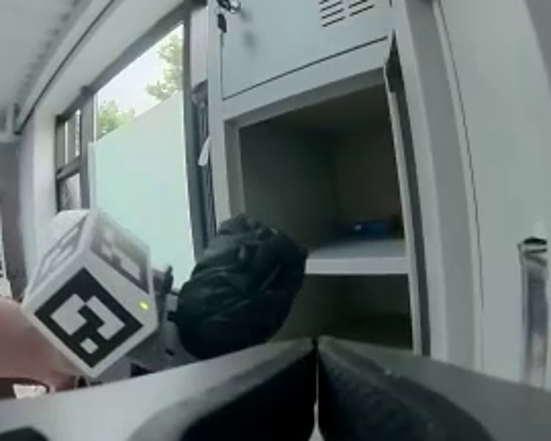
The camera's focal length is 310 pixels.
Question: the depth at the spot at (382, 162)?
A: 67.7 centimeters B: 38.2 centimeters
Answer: A

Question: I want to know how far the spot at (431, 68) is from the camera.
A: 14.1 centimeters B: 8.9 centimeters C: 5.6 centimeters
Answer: A

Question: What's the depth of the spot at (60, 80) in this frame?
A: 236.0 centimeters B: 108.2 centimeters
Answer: A

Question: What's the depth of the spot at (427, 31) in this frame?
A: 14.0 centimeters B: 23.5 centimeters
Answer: A

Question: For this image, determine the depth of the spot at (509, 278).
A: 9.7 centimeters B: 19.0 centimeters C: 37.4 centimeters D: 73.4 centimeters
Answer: A

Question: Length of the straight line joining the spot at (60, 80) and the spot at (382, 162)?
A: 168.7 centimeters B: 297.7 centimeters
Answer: B

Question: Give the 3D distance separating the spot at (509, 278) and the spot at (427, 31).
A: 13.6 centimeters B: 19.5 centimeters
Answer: A

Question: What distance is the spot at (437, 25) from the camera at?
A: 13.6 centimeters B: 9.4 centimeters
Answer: A

